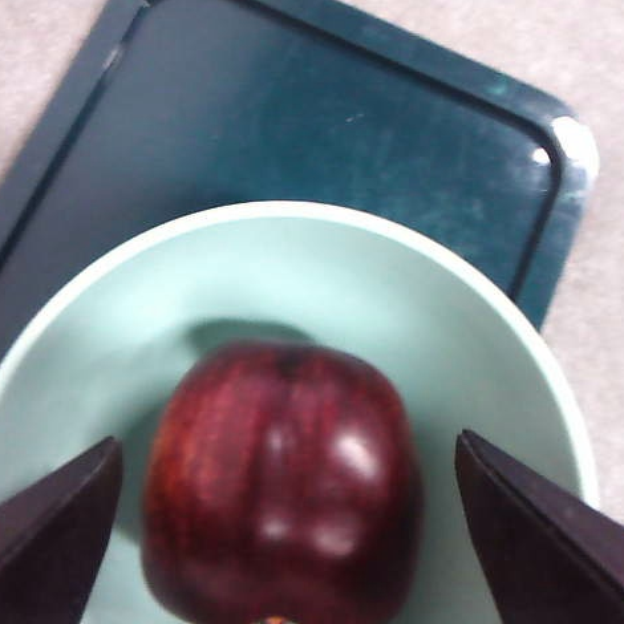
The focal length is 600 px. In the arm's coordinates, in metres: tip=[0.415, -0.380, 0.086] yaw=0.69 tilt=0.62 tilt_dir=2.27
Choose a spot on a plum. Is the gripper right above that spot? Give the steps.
Plum: at (283, 485)
Spot straight below the gripper: (296, 450)
Error right in the image ≈ -0.002 m
Error up in the image ≈ -0.006 m
Image right, in the arm's axes = (cos(yaw), sin(yaw)) = (cos(0.69), sin(0.69)) = (0.771, 0.637)
Image up, in the arm's axes = (-sin(yaw), cos(yaw)) = (-0.637, 0.771)
Move = error right * image right + error up * image up = -0.002 * (0.771, 0.637) + (-0.006) * (-0.637, 0.771) = (0.002, -0.006) m
Goal = tip + move = (0.415, -0.380) + (0.002, -0.006) = (0.417, -0.386) m
Distance to move = sqrt(0.002^2 + (-0.006)^2) = 0.006 m
Lined up (within 0.02 m)? 0.006 < 0.02, so yes
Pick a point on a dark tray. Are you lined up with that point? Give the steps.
Dark tray: at (294, 118)
Spot straight below the gripper: (296, 450)
Error right in the image ≈ 0.000 m
Error up in the image ≈ 0.107 m
Image right, in the arm's axes = (cos(yaw), sin(yaw)) = (cos(0.69), sin(0.69)) = (0.771, 0.637)
Image up, in the arm's axes = (-sin(yaw), cos(yaw)) = (-0.637, 0.771)
Move = error right * image right + error up * image up = 0.000 * (0.771, 0.637) + 0.107 * (-0.637, 0.771) = (-0.068, 0.082) m
Goal = tip + move = (0.415, -0.380) + (-0.068, 0.082) = (0.347, -0.298) m
Distance to move = sqrt((-0.068)^2 + 0.082^2) = 0.107 m
Lined up (within 0.02 m)? 0.107 >= 0.02, so no
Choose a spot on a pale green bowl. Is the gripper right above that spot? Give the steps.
Pale green bowl: at (453, 317)
Spot straight below the gripper: (296, 450)
Error right in the image ≈ 0.037 m
Error up in the image ≈ 0.031 m
Image right, in the arm's axes = (cos(yaw), sin(yaw)) = (cos(0.69), sin(0.69)) = (0.771, 0.637)
Image up, in the arm's axes = (-sin(yaw), cos(yaw)) = (-0.637, 0.771)
Move = error right * image right + error up * image up = 0.037 * (0.771, 0.637) + 0.031 * (-0.637, 0.771) = (0.009, 0.047) m
Goal = tip + move = (0.415, -0.380) + (0.009, 0.047) = (0.424, -0.333) m
Distance to move = sqrt(0.009^2 + 0.047^2) = 0.048 m
Lined up (within 0.02 m)? 0.048 >= 0.02, so no
